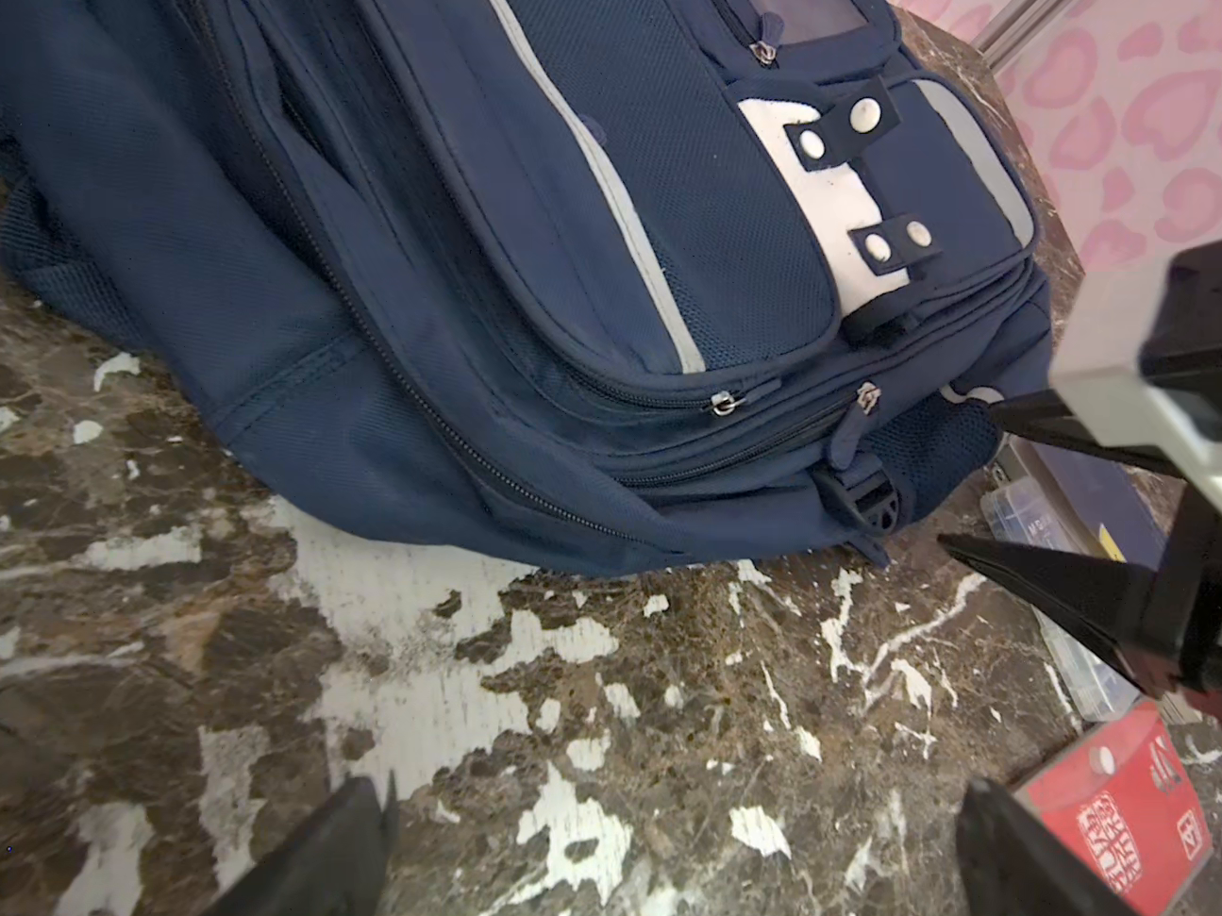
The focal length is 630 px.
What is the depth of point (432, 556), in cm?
20.2
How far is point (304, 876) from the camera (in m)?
0.07
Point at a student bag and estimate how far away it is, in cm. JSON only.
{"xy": [468, 231], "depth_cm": 18.2}
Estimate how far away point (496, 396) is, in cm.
17.2
